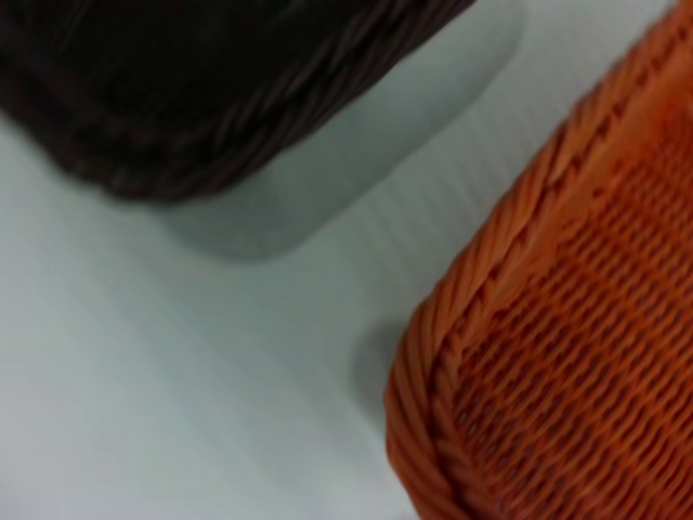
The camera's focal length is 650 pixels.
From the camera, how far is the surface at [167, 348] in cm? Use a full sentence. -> Along the camera's viewing axis, the surface at [167, 348] is 24.2cm out.
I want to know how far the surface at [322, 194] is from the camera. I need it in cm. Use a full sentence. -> Along the camera's viewing axis, the surface at [322, 194] is 27.3cm out.
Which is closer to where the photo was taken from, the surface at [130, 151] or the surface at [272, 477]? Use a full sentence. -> Weighing the surface at [130, 151] against the surface at [272, 477] for camera distance, the nearer is the surface at [130, 151].
